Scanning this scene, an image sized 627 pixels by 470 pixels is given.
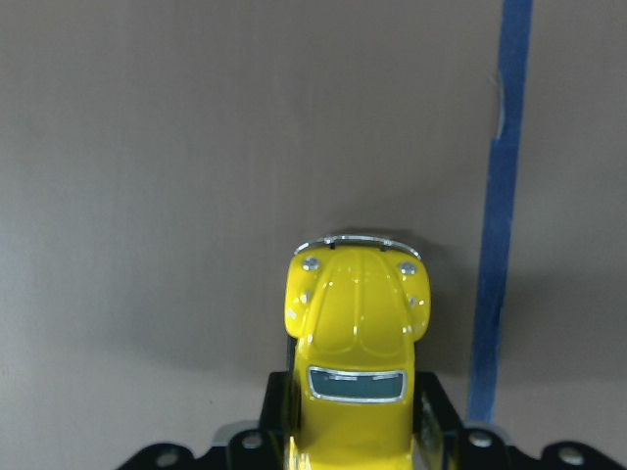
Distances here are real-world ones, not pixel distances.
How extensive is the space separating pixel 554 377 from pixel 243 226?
12.8cm

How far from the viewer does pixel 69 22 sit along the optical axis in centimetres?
15.6

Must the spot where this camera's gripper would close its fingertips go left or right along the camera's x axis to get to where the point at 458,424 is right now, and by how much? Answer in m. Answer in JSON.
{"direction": "right", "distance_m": 0.025}

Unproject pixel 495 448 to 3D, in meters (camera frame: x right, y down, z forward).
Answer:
(0.042, 0.050, 0.107)

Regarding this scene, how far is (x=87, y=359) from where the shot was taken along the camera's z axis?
0.173 m

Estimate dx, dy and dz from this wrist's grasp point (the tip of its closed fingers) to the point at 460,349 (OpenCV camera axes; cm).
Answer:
(4.1, -1.6, 0.8)

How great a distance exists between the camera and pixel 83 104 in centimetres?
16.0

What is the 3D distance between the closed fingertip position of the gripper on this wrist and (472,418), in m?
0.050

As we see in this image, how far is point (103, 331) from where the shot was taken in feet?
0.563

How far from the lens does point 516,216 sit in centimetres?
16.1

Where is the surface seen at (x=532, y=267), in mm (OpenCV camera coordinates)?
(78, 11, 163)

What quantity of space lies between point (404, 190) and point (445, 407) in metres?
0.073

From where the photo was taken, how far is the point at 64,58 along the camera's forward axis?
0.158 m

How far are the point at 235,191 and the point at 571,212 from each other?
11.9 centimetres

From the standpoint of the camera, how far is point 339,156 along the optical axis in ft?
0.524

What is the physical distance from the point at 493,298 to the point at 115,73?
15.6 cm

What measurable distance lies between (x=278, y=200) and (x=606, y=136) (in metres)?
0.116

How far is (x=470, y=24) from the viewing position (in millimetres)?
152

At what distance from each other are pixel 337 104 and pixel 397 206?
0.041 m

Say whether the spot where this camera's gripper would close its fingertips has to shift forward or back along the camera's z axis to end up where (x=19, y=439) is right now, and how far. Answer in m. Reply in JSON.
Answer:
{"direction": "forward", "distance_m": 0.019}

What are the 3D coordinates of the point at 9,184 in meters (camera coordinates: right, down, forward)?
(-0.112, -0.019, 0.165)

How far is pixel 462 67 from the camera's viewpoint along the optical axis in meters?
0.154

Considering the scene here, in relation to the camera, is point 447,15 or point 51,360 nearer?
point 447,15
